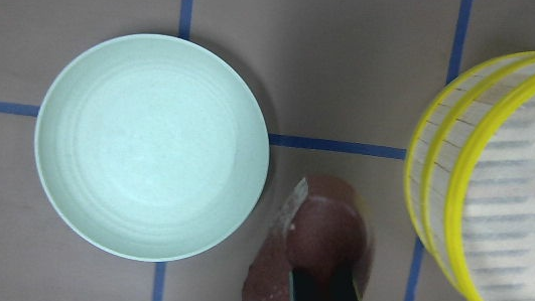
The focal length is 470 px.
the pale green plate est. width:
7.9 inches
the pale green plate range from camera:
16.7 inches
